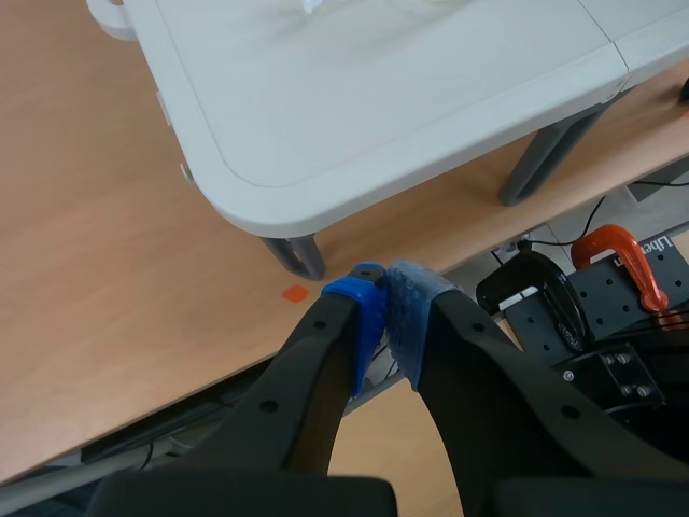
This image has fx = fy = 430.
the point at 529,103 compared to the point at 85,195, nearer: the point at 529,103
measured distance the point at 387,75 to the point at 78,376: 43cm
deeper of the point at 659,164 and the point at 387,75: the point at 659,164
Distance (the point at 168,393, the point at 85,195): 26cm
